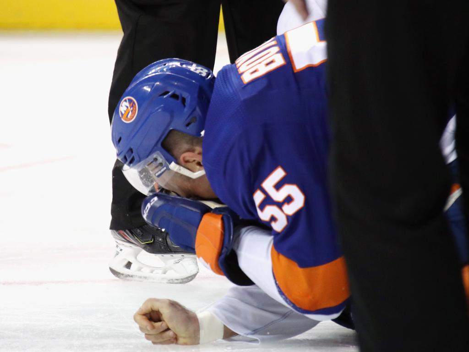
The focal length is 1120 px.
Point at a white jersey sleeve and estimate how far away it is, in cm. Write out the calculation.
Location: (258, 316)
Opposite edges: (213, 304), (313, 327)
Span in pixels = √((313 - 213)² + (327 - 304)²) = 103 px
Actual span ≈ 21.2 cm
Depth = focal length · actual span / span in pixels = 1120 · 21.2 / 103 = 230.5 cm
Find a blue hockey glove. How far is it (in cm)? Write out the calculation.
Location: (198, 232)
Opposite edges: (151, 195), (252, 282)
Span in pixels = √((252 - 151)² + (282 - 195)²) = 133 px
Actual span ≈ 26.4 cm
Depth = focal length · actual span / span in pixels = 1120 · 26.4 / 133 = 222.3 cm
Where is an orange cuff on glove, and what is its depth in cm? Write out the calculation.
Location: (210, 241)
Opposite edges: (210, 212), (212, 271)
Span in pixels = √((212 - 210)² + (271 - 212)²) = 59 px
Actual span ≈ 11.3 cm
Depth = focal length · actual span / span in pixels = 1120 · 11.3 / 59 = 214.5 cm
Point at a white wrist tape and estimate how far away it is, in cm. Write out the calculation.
Location: (209, 327)
Opposite edges: (204, 310), (214, 340)
Span in pixels = √((214 - 204)² + (340 - 310)²) = 32 px
Actual span ≈ 6.4 cm
Depth = focal length · actual span / span in pixels = 1120 · 6.4 / 32 = 224.0 cm
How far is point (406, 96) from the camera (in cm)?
140.7
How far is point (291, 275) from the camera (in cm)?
204.3
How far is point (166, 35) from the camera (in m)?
2.852
